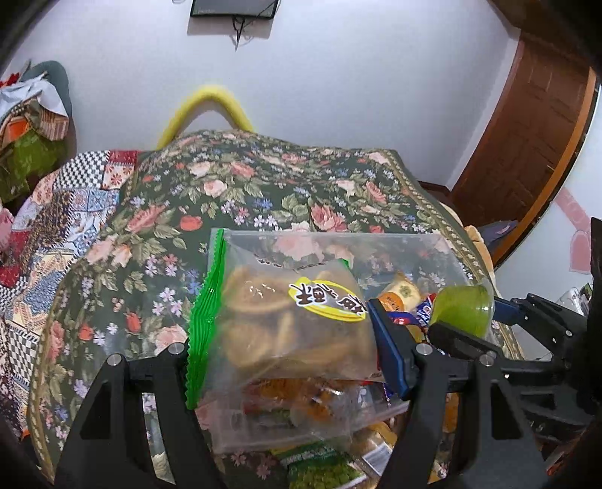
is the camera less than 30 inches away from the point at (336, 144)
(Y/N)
N.

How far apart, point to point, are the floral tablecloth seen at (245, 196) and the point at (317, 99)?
44.4 inches.

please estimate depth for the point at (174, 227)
9.5 inches.

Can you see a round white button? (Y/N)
N.

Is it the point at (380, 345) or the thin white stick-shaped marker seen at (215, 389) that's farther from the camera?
This photo doesn't show any thin white stick-shaped marker.

